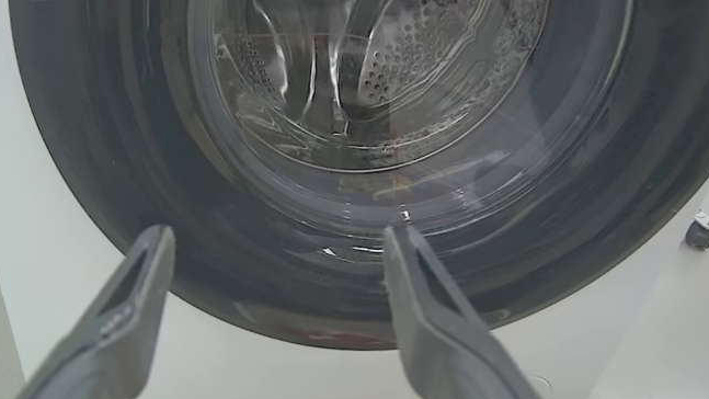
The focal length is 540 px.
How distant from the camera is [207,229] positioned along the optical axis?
1.334 ft

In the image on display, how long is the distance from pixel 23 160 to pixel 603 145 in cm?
43.1

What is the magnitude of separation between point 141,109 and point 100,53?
46mm

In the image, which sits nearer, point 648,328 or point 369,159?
point 369,159

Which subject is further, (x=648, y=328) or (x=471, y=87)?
(x=648, y=328)

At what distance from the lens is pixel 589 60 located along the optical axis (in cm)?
42.8

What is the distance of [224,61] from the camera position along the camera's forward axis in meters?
0.38

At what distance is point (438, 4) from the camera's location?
421 millimetres

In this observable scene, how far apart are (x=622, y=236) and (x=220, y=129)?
330 mm

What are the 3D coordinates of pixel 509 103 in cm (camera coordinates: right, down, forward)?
(12.4, -7.7, 46.3)

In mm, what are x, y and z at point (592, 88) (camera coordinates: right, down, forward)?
(175, -82, 430)

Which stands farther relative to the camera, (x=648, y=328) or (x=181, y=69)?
(x=648, y=328)

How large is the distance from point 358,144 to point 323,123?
0.117 feet

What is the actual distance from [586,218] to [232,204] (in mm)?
282

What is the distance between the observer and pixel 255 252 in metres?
0.43

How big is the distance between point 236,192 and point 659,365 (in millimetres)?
838

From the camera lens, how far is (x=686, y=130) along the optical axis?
1.406 ft

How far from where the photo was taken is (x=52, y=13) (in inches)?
11.72

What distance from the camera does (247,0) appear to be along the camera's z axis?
0.37 metres

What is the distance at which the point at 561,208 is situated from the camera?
45.5 centimetres

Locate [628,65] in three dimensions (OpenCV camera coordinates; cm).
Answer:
(19.3, -9.5, 41.5)
